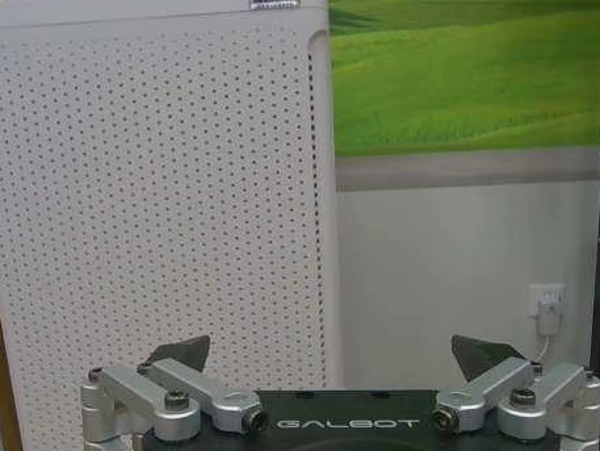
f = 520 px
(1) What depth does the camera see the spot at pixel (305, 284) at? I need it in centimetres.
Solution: The spot at pixel (305, 284) lies at roughly 79.1cm from the camera.
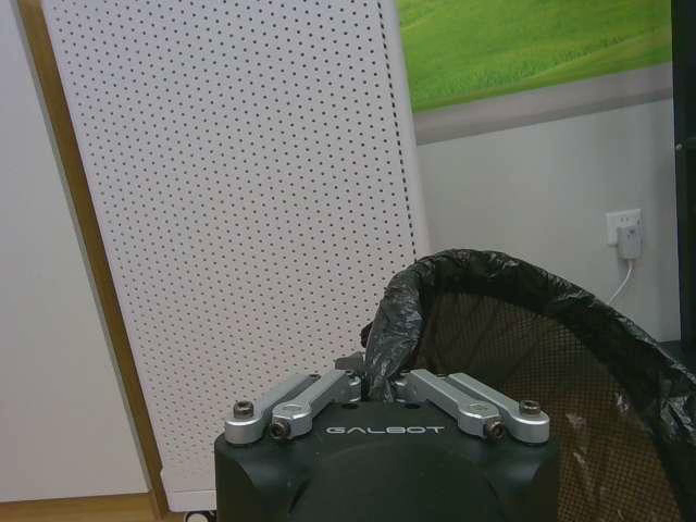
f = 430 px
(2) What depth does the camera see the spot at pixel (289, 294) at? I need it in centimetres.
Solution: The spot at pixel (289, 294) lies at roughly 70.9cm from the camera.
